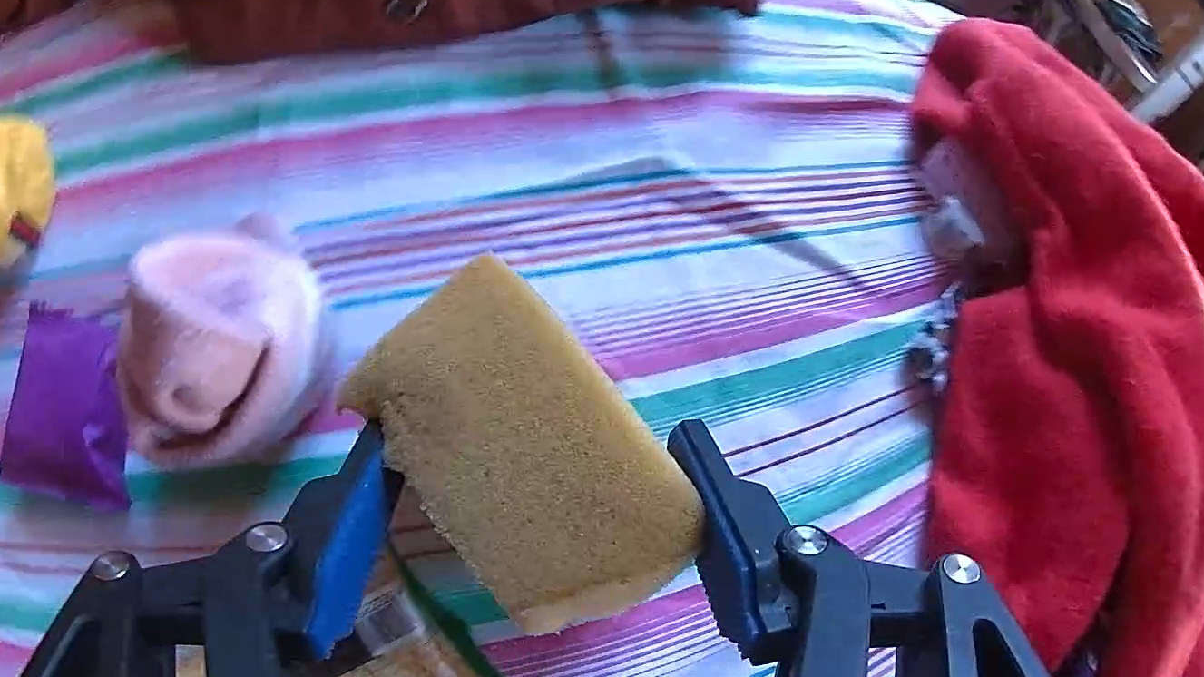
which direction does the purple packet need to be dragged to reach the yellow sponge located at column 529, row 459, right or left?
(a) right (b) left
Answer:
(a)
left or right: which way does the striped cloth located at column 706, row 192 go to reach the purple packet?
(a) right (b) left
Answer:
(b)
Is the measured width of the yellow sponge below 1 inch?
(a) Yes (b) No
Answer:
(b)
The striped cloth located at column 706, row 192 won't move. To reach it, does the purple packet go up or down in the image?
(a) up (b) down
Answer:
(a)
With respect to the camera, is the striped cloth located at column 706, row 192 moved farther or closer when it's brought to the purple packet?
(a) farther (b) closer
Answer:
(b)
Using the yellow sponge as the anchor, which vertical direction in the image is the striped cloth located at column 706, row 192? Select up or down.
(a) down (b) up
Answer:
(b)
